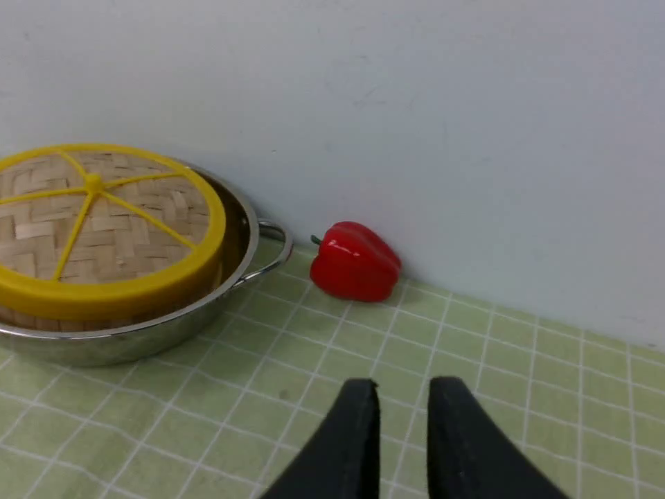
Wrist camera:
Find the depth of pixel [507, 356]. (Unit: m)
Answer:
0.614 m
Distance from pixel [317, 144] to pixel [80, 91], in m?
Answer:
0.263 m
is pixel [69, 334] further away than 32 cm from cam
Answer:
yes
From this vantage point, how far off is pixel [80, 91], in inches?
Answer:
27.3 in
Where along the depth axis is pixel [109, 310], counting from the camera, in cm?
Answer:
51.0 cm
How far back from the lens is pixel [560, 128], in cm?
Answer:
54.5 cm
